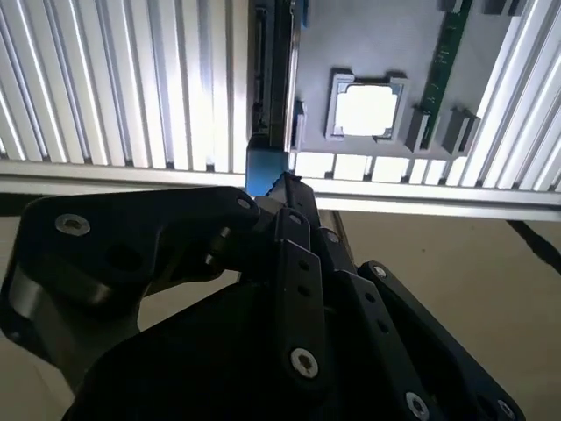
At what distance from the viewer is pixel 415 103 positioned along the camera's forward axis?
306 millimetres

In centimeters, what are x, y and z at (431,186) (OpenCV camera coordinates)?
(15.9, -2.3, 36.1)

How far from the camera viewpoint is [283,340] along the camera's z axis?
0.069m

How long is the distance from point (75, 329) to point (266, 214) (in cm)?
7.2

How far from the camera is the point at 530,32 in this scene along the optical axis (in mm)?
281

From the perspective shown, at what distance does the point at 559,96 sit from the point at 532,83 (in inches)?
1.24

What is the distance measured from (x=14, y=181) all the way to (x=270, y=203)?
0.347 m

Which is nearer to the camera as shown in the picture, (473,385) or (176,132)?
(473,385)

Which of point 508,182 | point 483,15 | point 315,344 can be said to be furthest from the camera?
point 508,182

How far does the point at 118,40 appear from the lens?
284 millimetres

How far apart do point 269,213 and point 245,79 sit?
0.208 metres

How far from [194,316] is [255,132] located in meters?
0.112

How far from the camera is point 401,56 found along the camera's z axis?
11.25 inches

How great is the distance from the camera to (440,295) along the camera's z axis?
58.80 inches

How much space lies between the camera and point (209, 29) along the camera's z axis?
0.917 feet

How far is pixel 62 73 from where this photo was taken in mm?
299

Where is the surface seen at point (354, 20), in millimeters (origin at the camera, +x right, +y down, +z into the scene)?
(60, -148, 272)

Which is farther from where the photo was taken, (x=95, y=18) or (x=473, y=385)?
(x=95, y=18)

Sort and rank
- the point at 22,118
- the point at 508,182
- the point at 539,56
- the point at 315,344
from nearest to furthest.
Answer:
the point at 315,344
the point at 539,56
the point at 22,118
the point at 508,182

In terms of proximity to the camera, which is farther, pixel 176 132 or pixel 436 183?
pixel 436 183

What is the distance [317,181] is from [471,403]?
28.7 cm

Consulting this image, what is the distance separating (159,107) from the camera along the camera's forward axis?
0.317 m

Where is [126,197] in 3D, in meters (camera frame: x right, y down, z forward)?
(-0.039, -0.003, 0.090)
